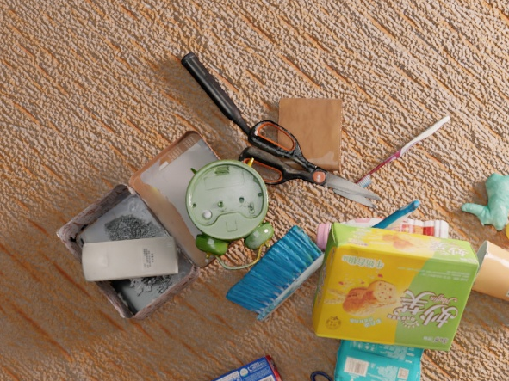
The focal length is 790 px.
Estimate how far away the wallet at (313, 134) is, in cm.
122.9
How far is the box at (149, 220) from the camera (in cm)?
119.1
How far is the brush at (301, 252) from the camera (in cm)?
116.5
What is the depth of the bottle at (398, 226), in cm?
119.9
